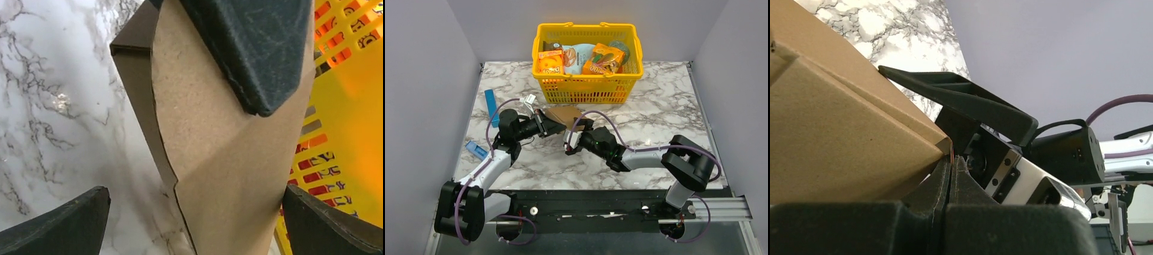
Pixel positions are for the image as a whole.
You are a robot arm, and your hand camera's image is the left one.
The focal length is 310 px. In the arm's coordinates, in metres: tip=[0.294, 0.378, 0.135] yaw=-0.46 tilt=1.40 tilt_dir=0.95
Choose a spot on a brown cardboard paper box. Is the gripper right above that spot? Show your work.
Brown cardboard paper box: at (219, 159)
Where the gripper would land: (92, 232)
Error right in the picture: about -0.043 m, after correcting for the viewing angle (in raw pixels, the point is right of the landing spot)
Error up in the picture: about -0.017 m, after correcting for the viewing angle (in raw pixels, the point is above the landing spot)
Picture right, in the arm's axes = (cos(yaw), sin(yaw)) = (cos(-0.46), sin(-0.46)) = (0.896, -0.444)
Picture up, in the arm's axes = (-sin(yaw), cos(yaw)) = (0.444, 0.896)
Move = error right * picture right + error up * picture up = -0.043 * (0.896, -0.444) + (-0.017) * (0.444, 0.896) = (-0.046, 0.004) m
Target = tip + move = (0.294, 0.378) + (-0.046, 0.004) = (0.248, 0.382) m
Length of the move = sqrt((-0.046)^2 + 0.004^2) = 0.046 m
Lined up (within 0.02 m)? 0.046 >= 0.02, so no
